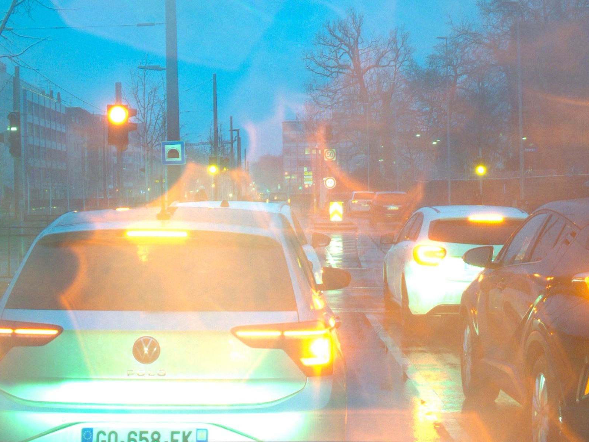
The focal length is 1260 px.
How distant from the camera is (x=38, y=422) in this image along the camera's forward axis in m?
5.15

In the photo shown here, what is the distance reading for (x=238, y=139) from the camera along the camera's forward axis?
31912mm

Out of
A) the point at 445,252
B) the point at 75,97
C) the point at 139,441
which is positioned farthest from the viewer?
the point at 75,97

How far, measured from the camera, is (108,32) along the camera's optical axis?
1229 inches

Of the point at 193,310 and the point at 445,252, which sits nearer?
the point at 193,310

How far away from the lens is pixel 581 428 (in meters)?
6.15

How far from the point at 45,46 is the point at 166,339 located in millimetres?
9661

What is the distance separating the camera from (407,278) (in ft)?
45.5

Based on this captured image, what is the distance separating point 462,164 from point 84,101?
19096mm

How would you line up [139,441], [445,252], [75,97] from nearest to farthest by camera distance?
1. [139,441]
2. [445,252]
3. [75,97]

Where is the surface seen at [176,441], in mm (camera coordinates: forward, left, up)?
(5110, 476, -887)

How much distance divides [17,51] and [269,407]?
10.2 metres

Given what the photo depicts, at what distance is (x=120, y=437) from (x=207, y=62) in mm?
27058

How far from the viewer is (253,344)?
5.20m

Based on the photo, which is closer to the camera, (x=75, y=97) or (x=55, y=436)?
(x=55, y=436)

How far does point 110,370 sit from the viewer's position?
5.15 metres

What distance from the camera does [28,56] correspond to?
14478 millimetres

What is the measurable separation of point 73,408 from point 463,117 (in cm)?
915

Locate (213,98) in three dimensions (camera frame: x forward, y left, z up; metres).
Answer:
(31.75, 2.03, 3.06)

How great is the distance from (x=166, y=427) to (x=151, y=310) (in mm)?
473

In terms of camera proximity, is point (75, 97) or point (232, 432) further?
point (75, 97)

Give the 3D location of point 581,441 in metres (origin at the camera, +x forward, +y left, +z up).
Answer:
(6.18, -1.40, -1.07)

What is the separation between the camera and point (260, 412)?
5160 millimetres
